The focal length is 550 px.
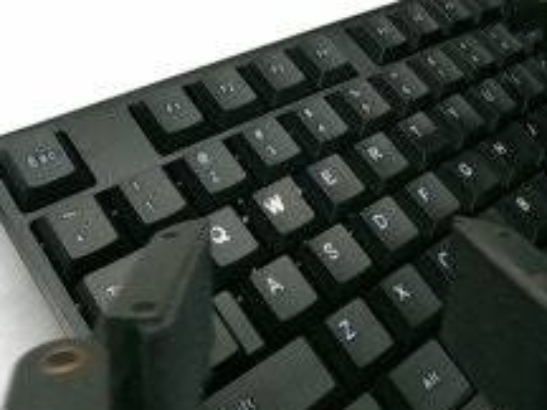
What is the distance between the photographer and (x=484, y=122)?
18.8 centimetres

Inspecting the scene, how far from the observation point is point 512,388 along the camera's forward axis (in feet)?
0.252

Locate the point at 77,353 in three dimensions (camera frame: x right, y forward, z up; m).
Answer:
(-0.025, 0.069, -0.019)

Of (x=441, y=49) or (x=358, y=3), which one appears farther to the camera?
(x=358, y=3)

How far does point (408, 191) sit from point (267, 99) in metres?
0.051

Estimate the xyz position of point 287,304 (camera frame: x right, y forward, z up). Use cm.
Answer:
(0.3, 13.3, -2.4)

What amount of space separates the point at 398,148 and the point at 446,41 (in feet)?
0.200

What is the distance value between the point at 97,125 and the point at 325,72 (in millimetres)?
73

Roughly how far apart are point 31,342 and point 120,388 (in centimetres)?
7.7

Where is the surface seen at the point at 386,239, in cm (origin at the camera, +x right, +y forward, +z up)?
(3.1, 14.9, -0.9)

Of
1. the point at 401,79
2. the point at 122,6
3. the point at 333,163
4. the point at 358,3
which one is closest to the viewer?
the point at 333,163

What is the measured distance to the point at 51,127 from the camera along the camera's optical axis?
148mm

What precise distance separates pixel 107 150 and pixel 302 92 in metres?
0.063

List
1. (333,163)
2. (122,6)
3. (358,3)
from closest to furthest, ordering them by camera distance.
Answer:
1. (333,163)
2. (122,6)
3. (358,3)

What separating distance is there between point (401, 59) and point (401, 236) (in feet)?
0.253

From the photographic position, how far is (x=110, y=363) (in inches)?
2.71

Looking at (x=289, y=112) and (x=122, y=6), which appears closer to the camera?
(x=289, y=112)

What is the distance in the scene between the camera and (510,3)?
0.163 metres

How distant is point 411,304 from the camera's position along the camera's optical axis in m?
0.141

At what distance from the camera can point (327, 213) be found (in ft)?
0.501

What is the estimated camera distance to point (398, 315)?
0.139 meters

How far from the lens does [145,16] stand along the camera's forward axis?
0.208m

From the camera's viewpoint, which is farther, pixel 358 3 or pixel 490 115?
pixel 358 3
